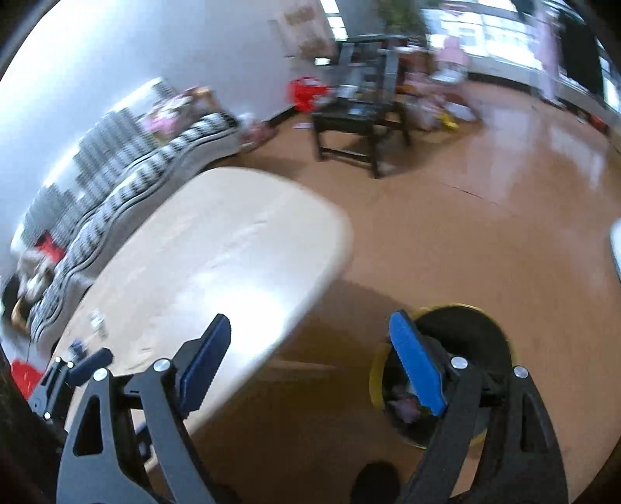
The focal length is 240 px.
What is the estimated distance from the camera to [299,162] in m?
1.32

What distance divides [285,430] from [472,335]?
1.691ft

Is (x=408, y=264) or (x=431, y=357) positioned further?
(x=408, y=264)

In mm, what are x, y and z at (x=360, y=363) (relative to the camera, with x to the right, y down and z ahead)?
(128, 286, 574)

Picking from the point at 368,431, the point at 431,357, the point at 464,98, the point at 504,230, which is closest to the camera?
the point at 431,357

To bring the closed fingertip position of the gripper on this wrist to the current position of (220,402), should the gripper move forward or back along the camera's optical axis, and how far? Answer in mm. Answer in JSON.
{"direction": "forward", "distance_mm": 56}

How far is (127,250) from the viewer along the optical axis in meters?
0.46

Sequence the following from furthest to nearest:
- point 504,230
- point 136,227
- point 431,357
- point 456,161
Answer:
point 456,161 > point 136,227 > point 504,230 > point 431,357

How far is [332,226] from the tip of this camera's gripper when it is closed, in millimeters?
166

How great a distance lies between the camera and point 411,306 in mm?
620

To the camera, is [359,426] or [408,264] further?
[408,264]

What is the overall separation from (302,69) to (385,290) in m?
2.20

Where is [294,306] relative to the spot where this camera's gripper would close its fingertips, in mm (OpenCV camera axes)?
(-18, 14, 99)

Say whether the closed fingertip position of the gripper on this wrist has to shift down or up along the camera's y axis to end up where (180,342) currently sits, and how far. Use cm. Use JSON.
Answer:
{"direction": "down", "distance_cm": 6.9}

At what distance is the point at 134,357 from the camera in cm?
24.9

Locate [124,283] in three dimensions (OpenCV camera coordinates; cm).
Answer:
(-38.2, 5.9, 37.4)

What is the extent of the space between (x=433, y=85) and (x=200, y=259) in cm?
146.3

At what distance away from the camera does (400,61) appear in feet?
2.94

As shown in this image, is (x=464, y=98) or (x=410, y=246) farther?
(x=464, y=98)

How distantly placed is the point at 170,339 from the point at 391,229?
75.2cm

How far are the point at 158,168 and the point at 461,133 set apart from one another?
1594mm

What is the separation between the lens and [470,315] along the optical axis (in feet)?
1.09

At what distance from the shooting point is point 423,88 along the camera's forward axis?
96.8 centimetres

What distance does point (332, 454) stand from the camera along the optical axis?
0.44 m

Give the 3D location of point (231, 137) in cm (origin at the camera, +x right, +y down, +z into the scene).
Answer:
(-37.2, -54.6, 97.6)

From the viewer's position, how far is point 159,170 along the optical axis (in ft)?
2.70

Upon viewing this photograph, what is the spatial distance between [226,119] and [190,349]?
1149mm
